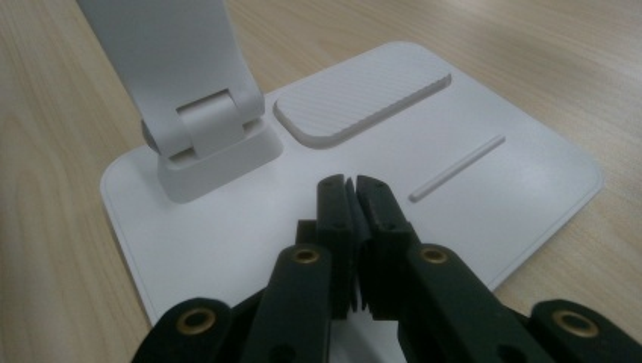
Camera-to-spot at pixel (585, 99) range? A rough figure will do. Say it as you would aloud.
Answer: Eighteen centimetres.
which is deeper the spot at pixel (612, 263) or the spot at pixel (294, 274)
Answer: The spot at pixel (612, 263).
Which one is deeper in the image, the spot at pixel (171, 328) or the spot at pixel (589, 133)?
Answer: The spot at pixel (589, 133).
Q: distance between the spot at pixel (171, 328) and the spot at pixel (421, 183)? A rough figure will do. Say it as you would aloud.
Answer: Ten centimetres.
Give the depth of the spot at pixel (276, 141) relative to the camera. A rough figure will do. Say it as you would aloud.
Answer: Thirteen centimetres.
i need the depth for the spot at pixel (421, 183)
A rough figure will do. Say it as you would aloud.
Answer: Twelve centimetres.
